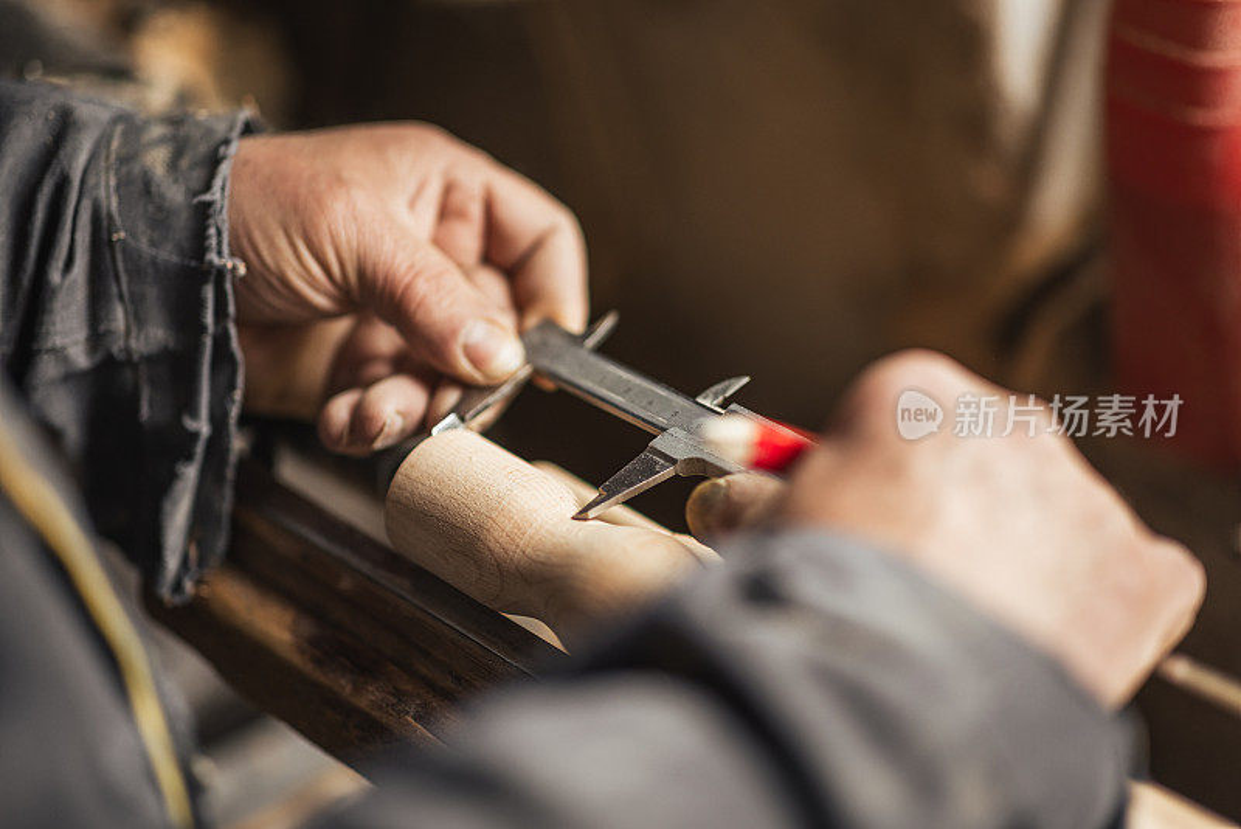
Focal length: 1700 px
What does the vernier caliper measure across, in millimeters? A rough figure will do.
Roughly 85 mm.
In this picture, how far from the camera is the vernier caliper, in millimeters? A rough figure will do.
Roughly 503 mm.
